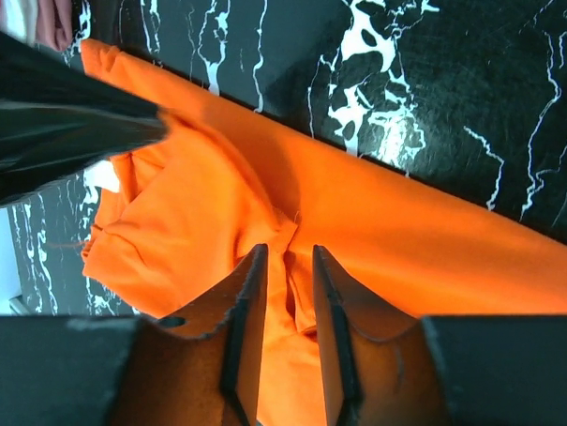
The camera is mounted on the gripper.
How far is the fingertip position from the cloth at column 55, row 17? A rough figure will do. about 29 cm
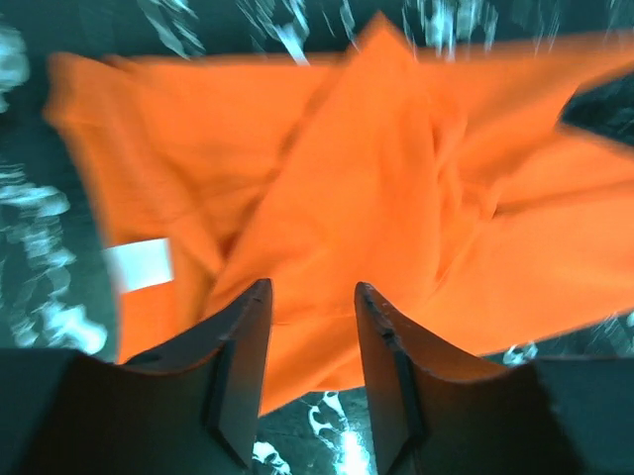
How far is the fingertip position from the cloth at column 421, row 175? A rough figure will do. about 12 cm
